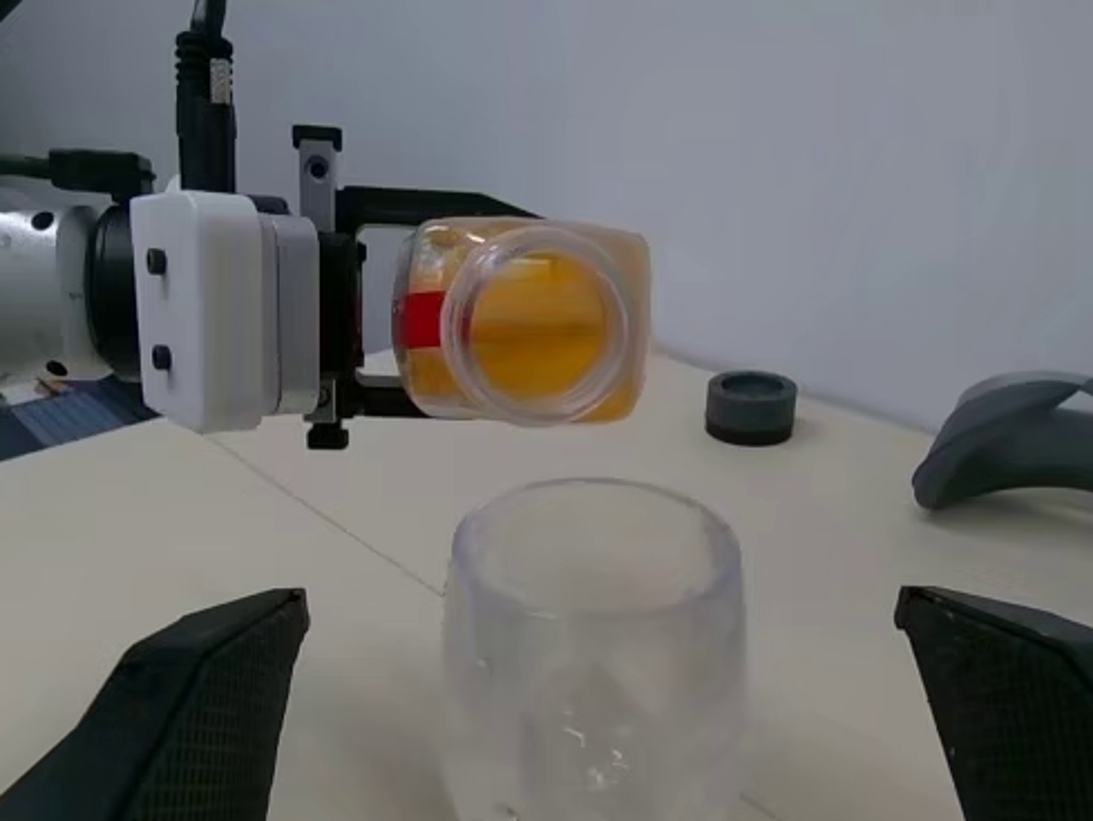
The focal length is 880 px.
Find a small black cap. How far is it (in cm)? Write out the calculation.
Location: (752, 403)
Endpoints: (707, 409), (794, 409)
Size in the image = 794 − 707 = 87 px
True size ≈ 6.1 cm
Depth = focal length × true size ÷ size in the image = 880 × 6.1 ÷ 87 = 61.7 cm
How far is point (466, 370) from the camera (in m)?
0.196
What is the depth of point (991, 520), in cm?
52.2
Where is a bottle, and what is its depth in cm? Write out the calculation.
Location: (517, 314)
Endpoints: (394, 321), (649, 321)
Size in the image = 649 − 394 = 255 px
True size ≈ 5.8 cm
Depth = focal length × true size ÷ size in the image = 880 × 5.8 ÷ 255 = 20.0 cm
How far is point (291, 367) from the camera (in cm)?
22.4
